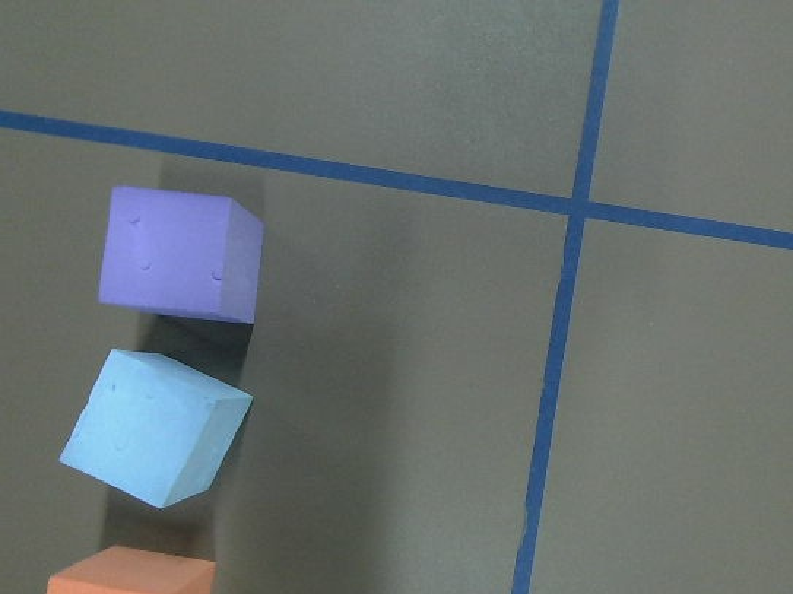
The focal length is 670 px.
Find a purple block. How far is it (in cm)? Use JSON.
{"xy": [180, 248], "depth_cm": 34.1}
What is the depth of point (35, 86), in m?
0.405
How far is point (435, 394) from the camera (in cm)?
40.0
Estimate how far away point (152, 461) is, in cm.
33.7
